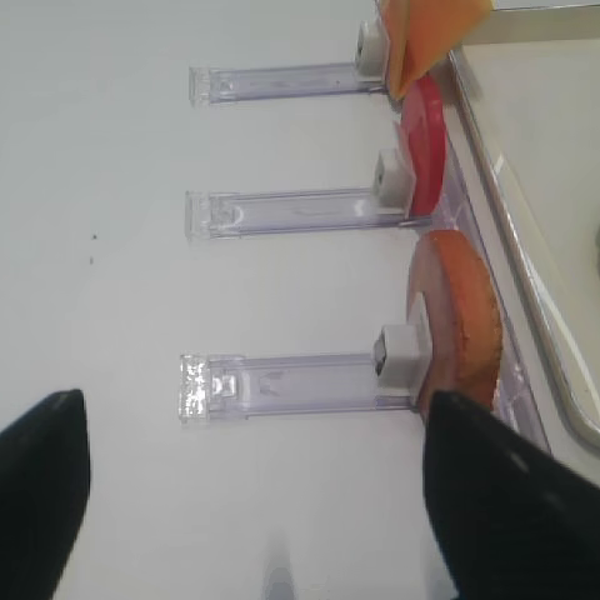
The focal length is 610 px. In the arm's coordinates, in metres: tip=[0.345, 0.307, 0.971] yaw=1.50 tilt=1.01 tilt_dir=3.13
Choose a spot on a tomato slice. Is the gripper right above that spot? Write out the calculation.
Tomato slice: pixel (425, 161)
Going straight down, the gripper lands at: (290, 592)
Gap right in the picture ≈ 0.090 m
Gap up in the picture ≈ 0.213 m
Picture right, in the arm's axes = (cos(yaw), sin(yaw)) = (cos(1.50), sin(1.50)) = (0.071, 0.997)
Picture up, in the arm's axes = (-sin(yaw), cos(yaw)) = (-0.997, 0.071)
Move = gap right × picture right + gap up × picture up = 0.090 × (0.071, 0.997) + 0.213 × (-0.997, 0.071) = (-0.206, 0.105) m
New position = tip + move = (0.345, 0.307) + (-0.206, 0.105) = (0.139, 0.412) m
Distance to move = √((-0.206)² + 0.105²) = 0.231 m
Lined up (within 0.02 m)? 0.231 ≥ 0.02, so no
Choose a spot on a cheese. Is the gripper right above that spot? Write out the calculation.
Cheese: pixel (425, 38)
Going straight down, the gripper lands at: (290, 592)
Gap right in the picture ≈ 0.113 m
Gap up in the picture ≈ 0.346 m
Picture right, in the arm's axes = (cos(yaw), sin(yaw)) = (cos(1.50), sin(1.50)) = (0.071, 0.997)
Picture up, in the arm's axes = (-sin(yaw), cos(yaw)) = (-0.997, 0.071)
Move = gap right × picture right + gap up × picture up = 0.113 × (0.071, 0.997) + 0.346 × (-0.997, 0.071) = (-0.337, 0.137) m
New position = tip + move = (0.345, 0.307) + (-0.337, 0.137) = (0.008, 0.444) m
Distance to move = √((-0.337)² + 0.137²) = 0.364 m
Lined up (within 0.02 m)? 0.364 ≥ 0.02, so no
